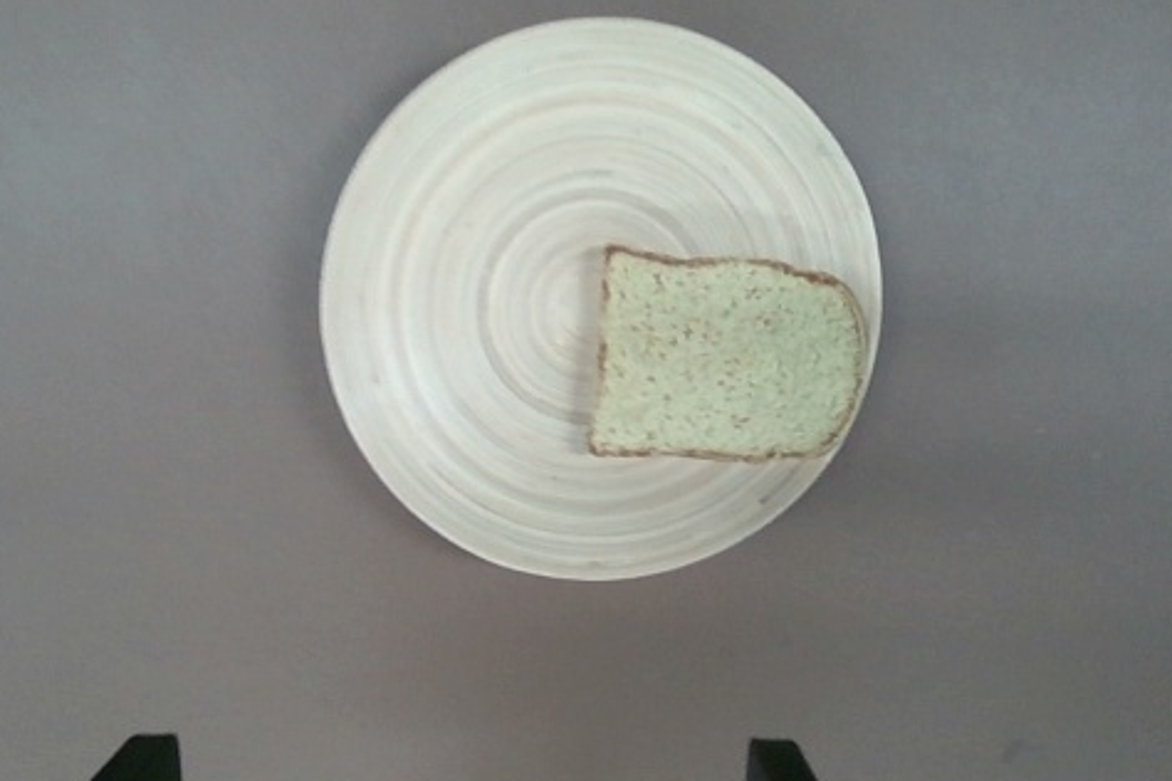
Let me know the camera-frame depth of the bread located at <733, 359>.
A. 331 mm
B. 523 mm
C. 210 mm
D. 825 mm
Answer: B. 523 mm
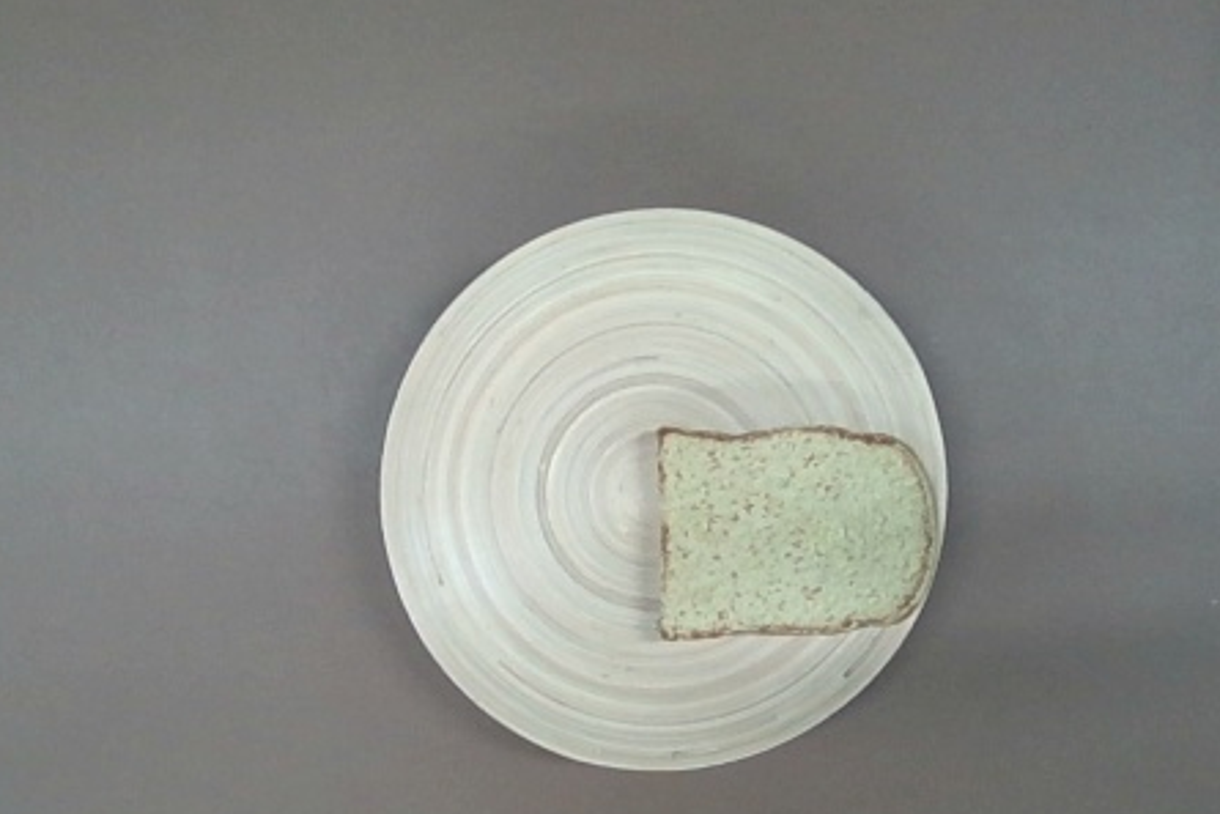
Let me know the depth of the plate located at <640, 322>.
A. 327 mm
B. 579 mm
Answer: B. 579 mm
